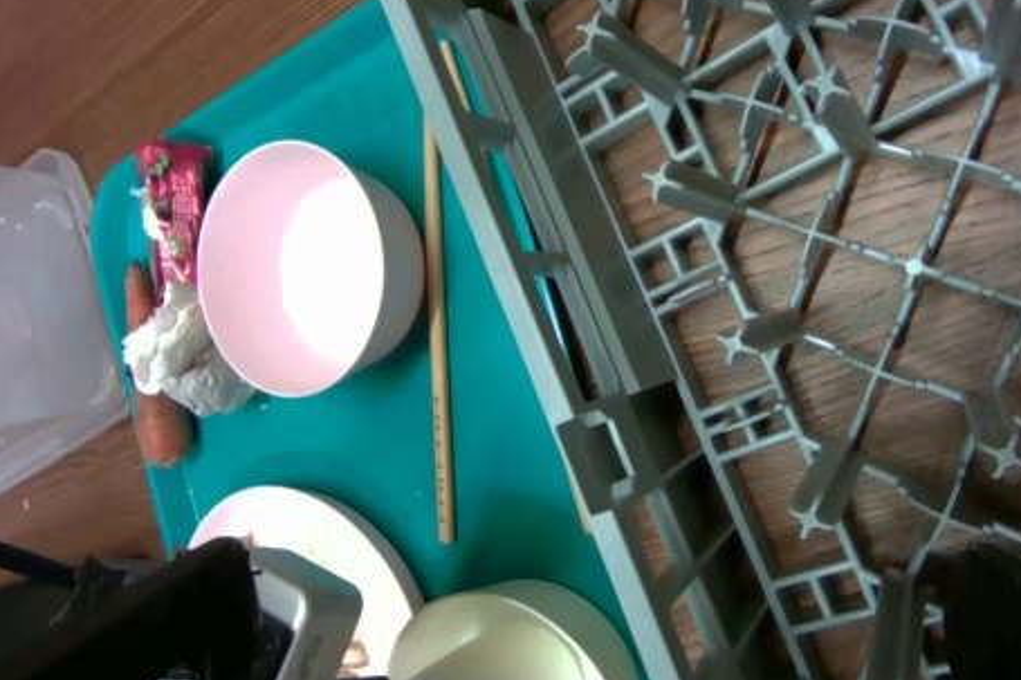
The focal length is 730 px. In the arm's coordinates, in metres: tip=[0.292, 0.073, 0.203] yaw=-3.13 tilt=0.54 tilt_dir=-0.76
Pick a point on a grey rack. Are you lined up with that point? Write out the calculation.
Grey rack: at (613, 375)
Going straight down, the gripper lands at: (813, 375)
Gap right in the picture: about -0.059 m
Gap up in the picture: about 0.004 m
Picture right, in the arm's axes = (cos(yaw), sin(yaw)) = (cos(-3.13), sin(-3.13)) = (-1.000, -0.012)
Picture up, in the arm's axes = (-sin(yaw), cos(yaw)) = (0.012, -1.000)
Move = gap right * picture right + gap up * picture up = -0.059 * (-1.000, -0.012) + 0.004 * (0.012, -1.000) = (0.059, -0.003) m
New position = tip + move = (0.292, 0.073) + (0.059, -0.003) = (0.351, 0.070) m
Distance to move = sqrt(0.059^2 + (-0.003)^2) = 0.059 m
Lined up (within 0.02 m)? 0.059 >= 0.02, so no
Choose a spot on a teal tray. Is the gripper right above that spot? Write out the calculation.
Teal tray: at (339, 443)
Going straight down, the gripper lands at: (813, 375)
Gap right in the picture: about -0.246 m
Gap up in the picture: about -0.053 m
Picture right, in the arm's axes = (cos(yaw), sin(yaw)) = (cos(-3.13), sin(-3.13)) = (-1.000, -0.012)
Picture up, in the arm's axes = (-sin(yaw), cos(yaw)) = (0.012, -1.000)
Move = gap right * picture right + gap up * picture up = -0.246 * (-1.000, -0.012) + (-0.053) * (0.012, -1.000) = (0.245, 0.056) m
New position = tip + move = (0.292, 0.073) + (0.245, 0.056) = (0.537, 0.129) m
Distance to move = sqrt(0.245^2 + 0.056^2) = 0.251 m
Lined up (within 0.02 m)? 0.251 >= 0.02, so no
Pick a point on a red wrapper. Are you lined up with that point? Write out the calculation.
Red wrapper: at (169, 160)
Going straight down, the gripper lands at: (813, 375)
Gap right in the picture: about -0.341 m
Gap up in the picture: about 0.100 m
Picture right, in the arm's axes = (cos(yaw), sin(yaw)) = (cos(-3.13), sin(-3.13)) = (-1.000, -0.012)
Picture up, in the arm's axes = (-sin(yaw), cos(yaw)) = (0.012, -1.000)
Move = gap right * picture right + gap up * picture up = -0.341 * (-1.000, -0.012) + 0.100 * (0.012, -1.000) = (0.342, -0.096) m
New position = tip + move = (0.292, 0.073) + (0.342, -0.096) = (0.634, -0.023) m
Distance to move = sqrt(0.342^2 + (-0.096)^2) = 0.355 m
Lined up (within 0.02 m)? 0.355 >= 0.02, so no
